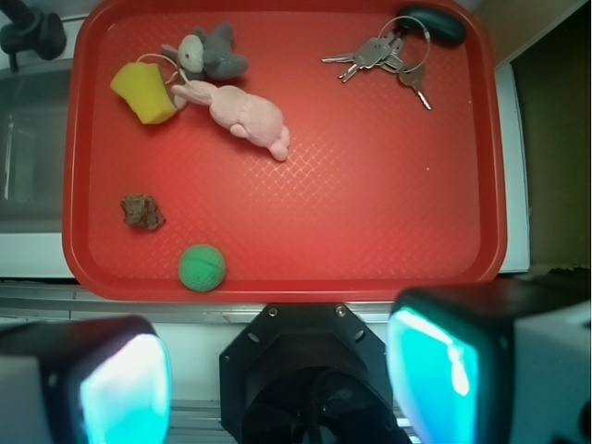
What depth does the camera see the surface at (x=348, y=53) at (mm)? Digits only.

285

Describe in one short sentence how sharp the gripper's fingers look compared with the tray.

The gripper's fingers are blurry, while the tray is fairly sharp.

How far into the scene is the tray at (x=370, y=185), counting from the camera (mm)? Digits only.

279

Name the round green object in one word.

Ball

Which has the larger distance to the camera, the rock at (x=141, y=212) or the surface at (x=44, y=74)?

surface at (x=44, y=74)

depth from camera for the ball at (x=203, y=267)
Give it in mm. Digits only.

245

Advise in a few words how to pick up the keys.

Grip the ring or black fob.

